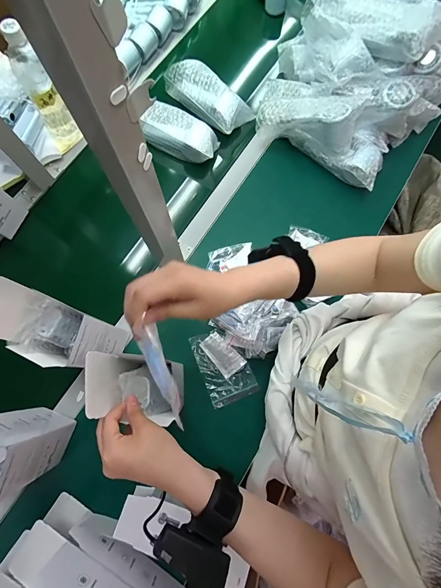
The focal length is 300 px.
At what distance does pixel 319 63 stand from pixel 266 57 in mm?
209

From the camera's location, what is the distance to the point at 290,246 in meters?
0.36

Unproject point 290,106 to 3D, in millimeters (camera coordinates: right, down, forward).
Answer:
(138, -368, 589)

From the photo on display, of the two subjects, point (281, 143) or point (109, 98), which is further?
point (281, 143)

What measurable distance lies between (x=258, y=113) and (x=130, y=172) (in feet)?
1.47

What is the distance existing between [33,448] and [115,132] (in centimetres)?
42.4

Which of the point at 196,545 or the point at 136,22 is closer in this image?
the point at 196,545

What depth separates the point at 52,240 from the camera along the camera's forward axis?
73.6cm

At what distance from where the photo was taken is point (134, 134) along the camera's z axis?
274 millimetres

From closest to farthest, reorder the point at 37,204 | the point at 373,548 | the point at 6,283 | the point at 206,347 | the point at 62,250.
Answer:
1. the point at 373,548
2. the point at 6,283
3. the point at 206,347
4. the point at 37,204
5. the point at 62,250

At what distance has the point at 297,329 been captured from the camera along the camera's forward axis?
48.2cm

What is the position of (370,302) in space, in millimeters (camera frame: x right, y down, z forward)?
(237, 14, 475)

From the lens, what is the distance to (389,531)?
197 mm

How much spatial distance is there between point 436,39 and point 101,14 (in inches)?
26.02

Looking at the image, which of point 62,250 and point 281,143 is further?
point 62,250

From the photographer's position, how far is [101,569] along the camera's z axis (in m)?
0.41

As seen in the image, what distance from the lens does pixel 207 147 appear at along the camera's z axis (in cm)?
60.9

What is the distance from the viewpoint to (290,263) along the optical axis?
1.109 feet

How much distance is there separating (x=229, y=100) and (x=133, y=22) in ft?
1.07

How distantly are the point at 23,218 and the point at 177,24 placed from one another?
589mm

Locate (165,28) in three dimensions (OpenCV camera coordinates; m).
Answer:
(-0.130, -0.626, 0.708)

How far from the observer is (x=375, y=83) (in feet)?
1.87

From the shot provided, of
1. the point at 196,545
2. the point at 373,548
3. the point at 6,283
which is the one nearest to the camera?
the point at 373,548
